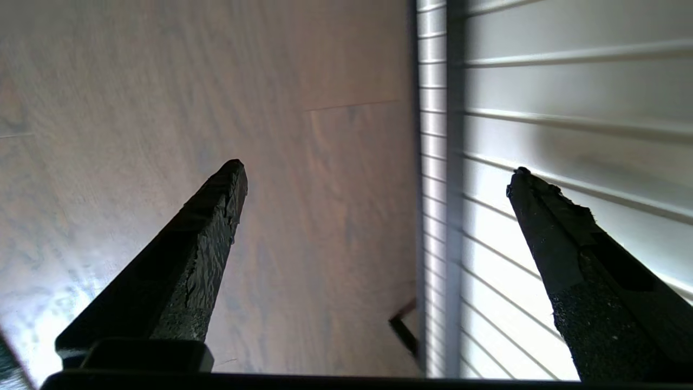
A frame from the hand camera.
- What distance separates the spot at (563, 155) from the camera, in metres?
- 0.187 m
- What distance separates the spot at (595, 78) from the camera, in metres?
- 0.163 m
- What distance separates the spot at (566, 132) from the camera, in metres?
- 0.183 m
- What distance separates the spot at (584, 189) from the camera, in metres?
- 0.179 m
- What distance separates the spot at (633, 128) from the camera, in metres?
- 0.152 m
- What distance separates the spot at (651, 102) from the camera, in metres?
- 0.144 m
